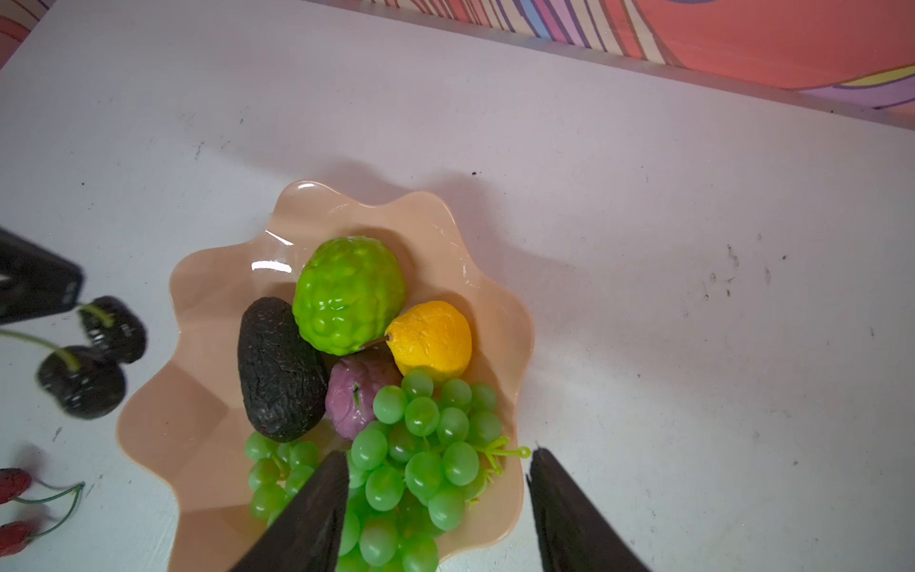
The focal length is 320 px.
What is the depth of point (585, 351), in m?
0.25
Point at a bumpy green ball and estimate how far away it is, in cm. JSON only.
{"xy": [350, 289], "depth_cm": 18.8}
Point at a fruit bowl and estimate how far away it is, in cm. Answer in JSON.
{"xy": [182, 423], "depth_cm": 20.9}
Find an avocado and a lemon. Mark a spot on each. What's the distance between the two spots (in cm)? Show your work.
Avocado: at (281, 366), depth: about 20.2 cm
Lemon: at (430, 342), depth: about 18.9 cm
Difference across the image: about 9.5 cm
Depth difference = 20.2 - 18.9 = 1.3 cm
Straight-line distance = sqrt(difference across the image^2 + depth difference^2) = sqrt(9.5^2 + 1.3^2) = 9.6 cm
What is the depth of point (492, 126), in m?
0.31
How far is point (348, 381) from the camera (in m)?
0.20
